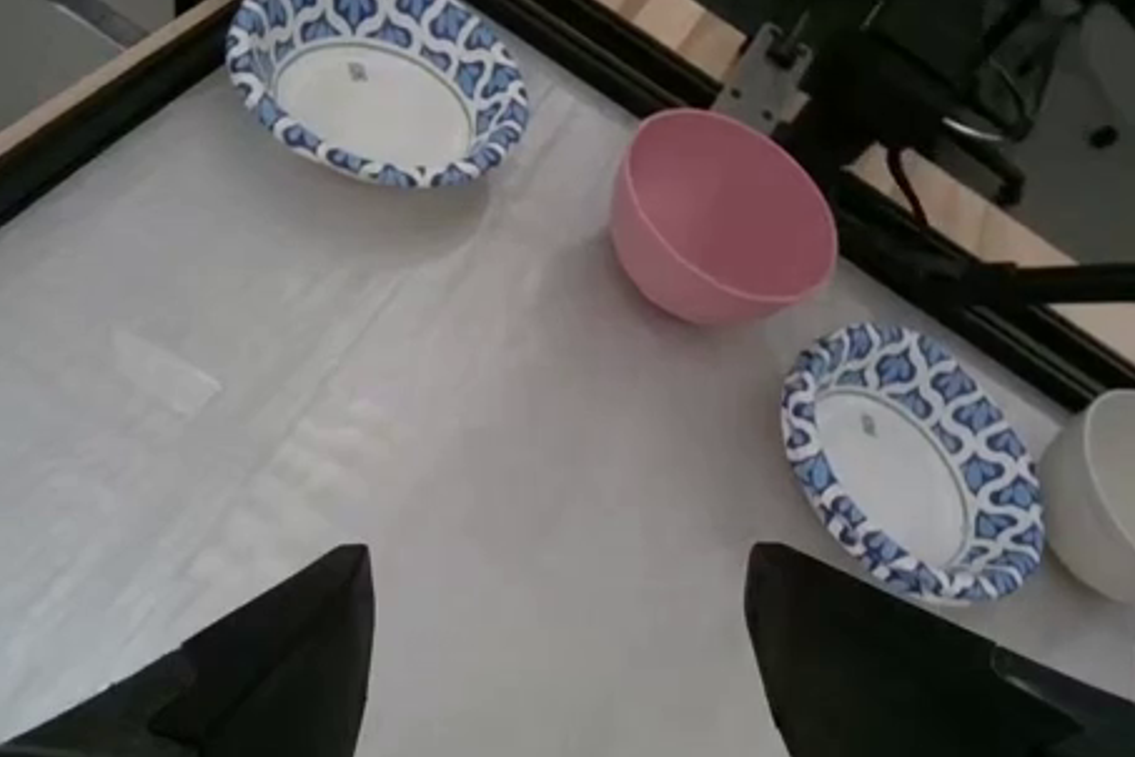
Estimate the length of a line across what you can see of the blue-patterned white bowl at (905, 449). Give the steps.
Actual size ≈ 18.2 cm
Opposite edges: (825, 336), (999, 597)
Size in the image = √((999 - 825)² + (597 - 336)²) = 314 px
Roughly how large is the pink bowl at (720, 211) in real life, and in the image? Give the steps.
Actual size ≈ 14.2 cm
Opposite edges: (612, 216), (830, 216)
Size in the image = 830 - 612 = 218 px
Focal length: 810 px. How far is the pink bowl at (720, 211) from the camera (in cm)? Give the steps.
Distance from the camera = focal length · actual size / size in the image = 810 · 14.2 / 218 = 52.8 cm
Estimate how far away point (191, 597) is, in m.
0.361
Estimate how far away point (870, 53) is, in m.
0.513
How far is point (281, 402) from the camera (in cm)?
42.0
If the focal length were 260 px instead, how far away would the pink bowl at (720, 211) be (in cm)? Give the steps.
Distance from the camera = focal length · actual size / size in the image = 260 · 14.2 / 218 = 16.9 cm
